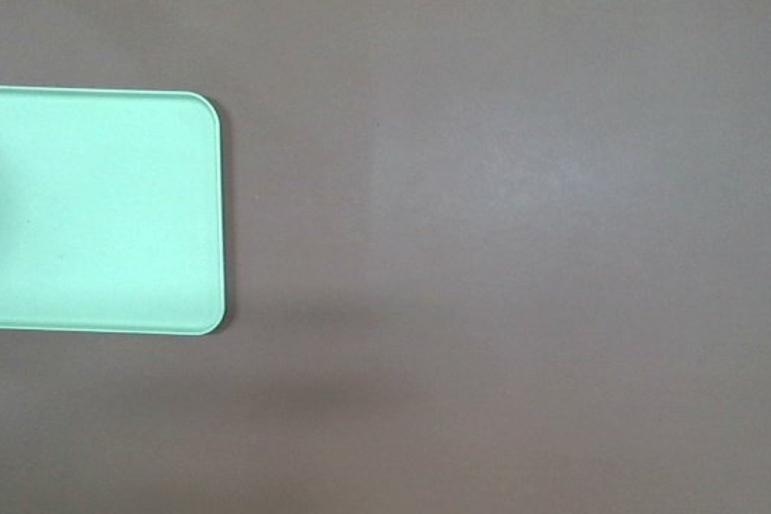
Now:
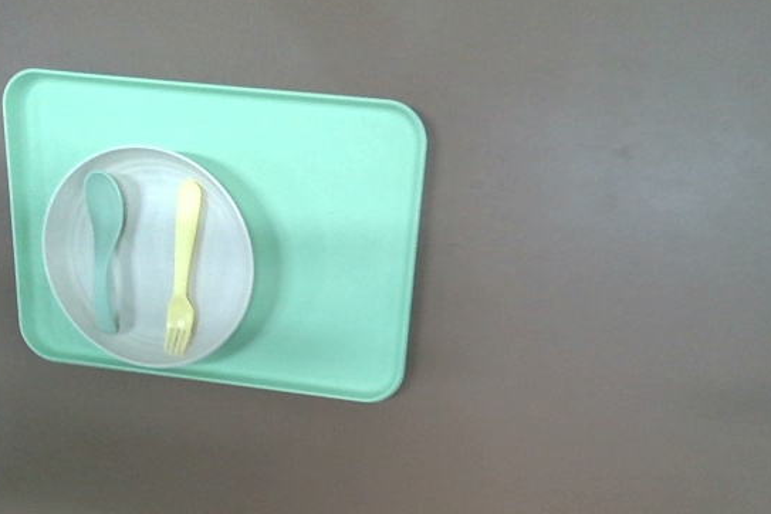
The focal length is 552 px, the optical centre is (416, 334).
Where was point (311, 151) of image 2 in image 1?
[129, 137]
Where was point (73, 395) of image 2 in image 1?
out of view
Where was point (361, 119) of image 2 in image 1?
[165, 110]
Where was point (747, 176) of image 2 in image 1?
[461, 134]
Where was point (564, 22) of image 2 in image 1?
[309, 28]
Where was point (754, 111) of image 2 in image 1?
[457, 85]
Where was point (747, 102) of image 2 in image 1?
[451, 80]
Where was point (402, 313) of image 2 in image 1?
[215, 261]
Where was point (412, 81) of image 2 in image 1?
[201, 79]
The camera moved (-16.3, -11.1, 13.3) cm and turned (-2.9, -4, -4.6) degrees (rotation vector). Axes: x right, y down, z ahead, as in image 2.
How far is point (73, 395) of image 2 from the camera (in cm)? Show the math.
Match in image 1: out of view, so can't triangulate
Estimated depth ~ 55.3 cm
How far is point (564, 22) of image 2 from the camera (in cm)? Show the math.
Match in image 1: (309, 28)
Lens distortion: small
Without the rotation = (309, 28) rotated by (2.9, 4, 4.6) degrees = (372, -13)
Shift in x = 372 - 564 = -192 px
Pixels from centre = 372 - 416 = -44 px
Depth = (focal length * move right - pixels from centre * move ahead) / shift = (552 * (-16.3) - (-44) * 13.3) / (-192) = (-8997.6 - (-585.2)) / (-192) = -8412.4 / (-192) = 43.8 cm
